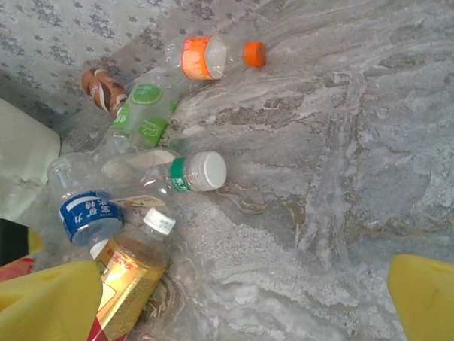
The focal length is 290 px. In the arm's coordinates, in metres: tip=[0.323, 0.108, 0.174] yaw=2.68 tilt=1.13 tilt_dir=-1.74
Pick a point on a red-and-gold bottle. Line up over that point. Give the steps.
Red-and-gold bottle: at (127, 281)
Going straight down, the gripper lands at: (361, 318)
Gap right in the picture ~ -0.189 m
Gap up in the picture ~ 0.038 m
Picture right, in the arm's axes = (cos(yaw), sin(yaw)) = (cos(2.68), sin(2.68)) = (-0.895, 0.445)
Picture up, in the arm's axes = (-sin(yaw), cos(yaw)) = (-0.445, -0.895)
Move = gap right * picture right + gap up * picture up = -0.189 * (-0.895, 0.445) + 0.038 * (-0.445, -0.895) = (0.152, -0.118) m
Goal = tip + move = (0.323, 0.108) + (0.152, -0.118) = (0.475, -0.010) m
Length of the move = sqrt(0.152**2 + (-0.118)**2) = 0.192 m
Lined up before the move (within 0.02 m)? 0.192 >= 0.02, so no
